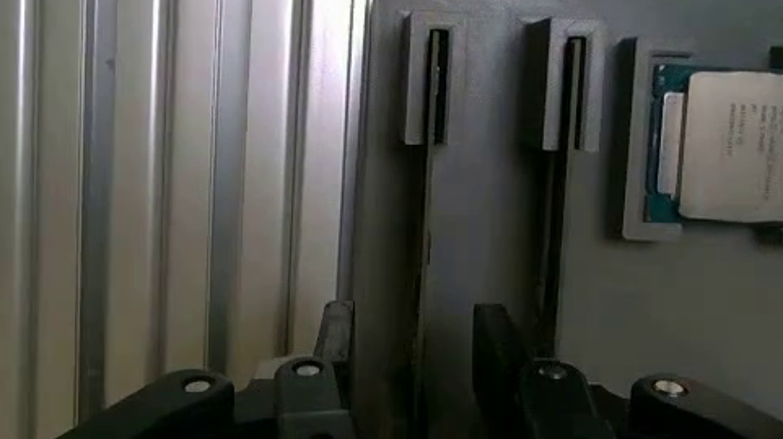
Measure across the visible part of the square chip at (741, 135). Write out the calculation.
Physical size ≈ 4.2 cm
Opposite edges: (738, 221), (744, 72)
Apparent size = √((744 − 738)² + (221 − 72)²) = 149 px
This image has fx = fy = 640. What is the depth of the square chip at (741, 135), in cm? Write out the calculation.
Distance = focal length × physical size / apparent size = 640 × 4.2 / 149 = 18.0 cm
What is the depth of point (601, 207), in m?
0.191
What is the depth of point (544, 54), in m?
0.168
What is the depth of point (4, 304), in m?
0.195
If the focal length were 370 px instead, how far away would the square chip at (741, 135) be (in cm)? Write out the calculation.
Distance = focal length × physical size / apparent size = 370 × 4.2 / 149 = 10.4 cm
